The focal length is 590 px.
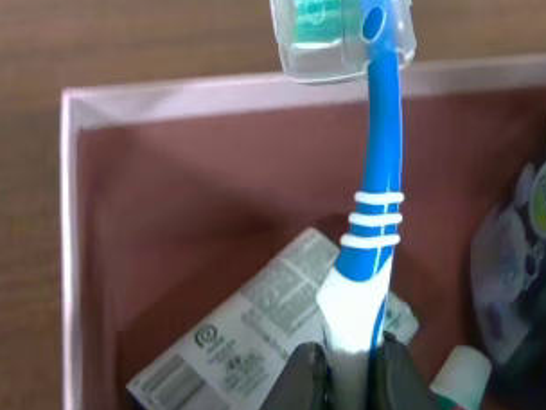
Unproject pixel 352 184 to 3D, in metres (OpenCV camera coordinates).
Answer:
(0.034, -0.009, 0.240)

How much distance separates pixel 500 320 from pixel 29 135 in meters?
0.219

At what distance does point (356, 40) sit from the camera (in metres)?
0.098

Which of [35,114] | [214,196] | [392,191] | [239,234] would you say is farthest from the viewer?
[35,114]

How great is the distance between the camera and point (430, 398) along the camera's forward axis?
0.073m

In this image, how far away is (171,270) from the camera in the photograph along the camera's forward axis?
0.242m

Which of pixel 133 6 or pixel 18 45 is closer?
pixel 18 45

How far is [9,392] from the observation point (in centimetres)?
21.8

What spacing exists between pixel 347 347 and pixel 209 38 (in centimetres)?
27.2

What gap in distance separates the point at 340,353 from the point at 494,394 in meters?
0.163

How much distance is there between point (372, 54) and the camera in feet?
0.309

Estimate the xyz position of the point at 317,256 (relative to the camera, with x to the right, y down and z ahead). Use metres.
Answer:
(0.017, 0.019, 0.217)

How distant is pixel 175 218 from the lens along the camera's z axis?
232 millimetres

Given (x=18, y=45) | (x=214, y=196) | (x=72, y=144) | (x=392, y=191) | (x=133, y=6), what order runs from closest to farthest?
1. (x=392, y=191)
2. (x=72, y=144)
3. (x=214, y=196)
4. (x=18, y=45)
5. (x=133, y=6)

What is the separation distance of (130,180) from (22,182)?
8.7 centimetres

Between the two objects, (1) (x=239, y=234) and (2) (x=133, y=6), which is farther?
(2) (x=133, y=6)

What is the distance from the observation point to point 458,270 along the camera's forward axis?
9.91 inches

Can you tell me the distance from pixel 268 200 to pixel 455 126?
0.261 ft

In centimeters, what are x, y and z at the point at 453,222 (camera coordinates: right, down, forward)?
(8.4, 0.8, 26.4)

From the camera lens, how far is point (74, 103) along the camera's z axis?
0.170 meters

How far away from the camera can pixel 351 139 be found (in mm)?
214

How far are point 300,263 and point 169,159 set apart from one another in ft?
0.195
